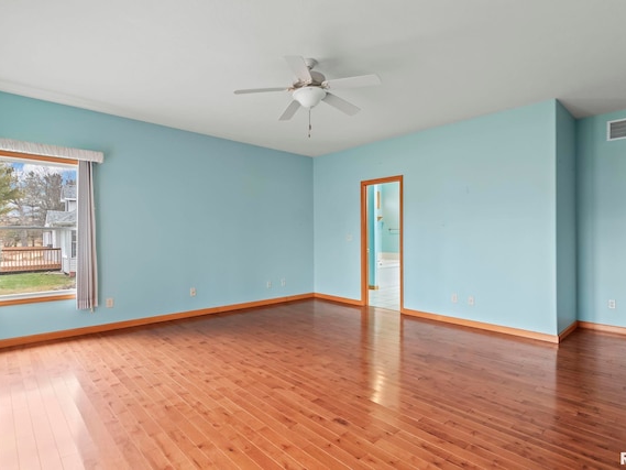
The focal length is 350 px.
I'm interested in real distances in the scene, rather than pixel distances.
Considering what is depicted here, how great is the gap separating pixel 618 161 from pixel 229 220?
5.52m

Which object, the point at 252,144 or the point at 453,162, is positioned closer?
the point at 453,162

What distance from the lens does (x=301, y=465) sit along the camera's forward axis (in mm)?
1905

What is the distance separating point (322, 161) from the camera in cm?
690

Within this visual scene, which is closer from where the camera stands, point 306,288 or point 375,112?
point 375,112

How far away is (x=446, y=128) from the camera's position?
4.97 metres

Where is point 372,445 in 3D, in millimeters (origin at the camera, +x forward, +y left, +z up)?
(2064, -356, -1250)

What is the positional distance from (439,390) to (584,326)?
3.17 meters

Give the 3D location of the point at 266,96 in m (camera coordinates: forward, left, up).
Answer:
(3.91, 0.51, 1.55)

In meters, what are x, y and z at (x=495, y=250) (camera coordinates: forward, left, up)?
(4.48, -2.38, -0.20)

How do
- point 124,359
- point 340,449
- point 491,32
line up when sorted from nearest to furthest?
point 340,449, point 491,32, point 124,359

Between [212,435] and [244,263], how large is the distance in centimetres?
392

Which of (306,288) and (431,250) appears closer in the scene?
(431,250)

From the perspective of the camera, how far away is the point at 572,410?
7.93 feet

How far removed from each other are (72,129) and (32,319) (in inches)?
90.9

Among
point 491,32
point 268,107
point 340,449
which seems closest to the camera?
point 340,449

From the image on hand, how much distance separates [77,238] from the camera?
14.2 ft

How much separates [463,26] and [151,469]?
11.5ft

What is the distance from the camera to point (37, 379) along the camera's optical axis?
3.09m

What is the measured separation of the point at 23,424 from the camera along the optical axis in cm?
237

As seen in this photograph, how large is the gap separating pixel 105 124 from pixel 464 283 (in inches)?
206

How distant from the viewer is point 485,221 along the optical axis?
15.0 ft

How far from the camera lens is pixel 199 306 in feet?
18.0
